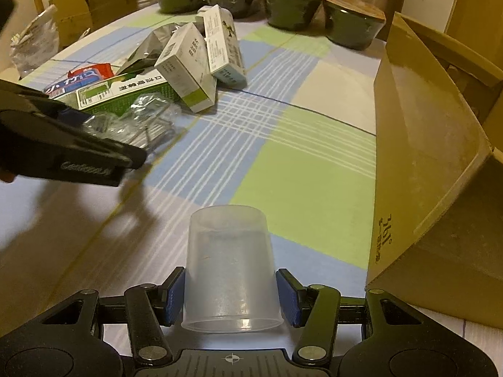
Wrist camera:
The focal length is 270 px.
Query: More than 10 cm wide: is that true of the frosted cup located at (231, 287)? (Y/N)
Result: N
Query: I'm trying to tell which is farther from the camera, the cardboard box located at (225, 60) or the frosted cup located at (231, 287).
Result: Looking at the cardboard box located at (225, 60) and the frosted cup located at (231, 287), the one further back is the cardboard box.
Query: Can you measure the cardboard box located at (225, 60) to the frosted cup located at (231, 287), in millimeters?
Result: The estimated distance from the frosted cup located at (231, 287) to the cardboard box located at (225, 60) is 255 mm.
